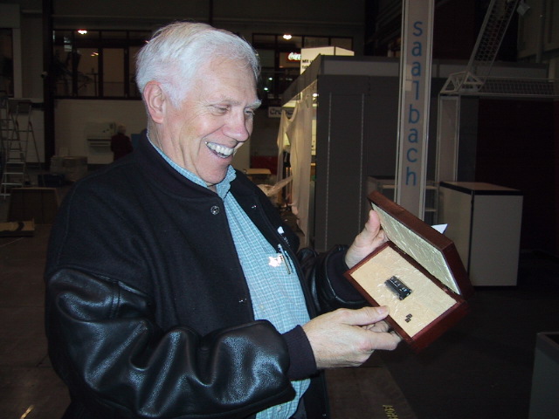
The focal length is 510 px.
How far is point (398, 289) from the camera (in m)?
1.177
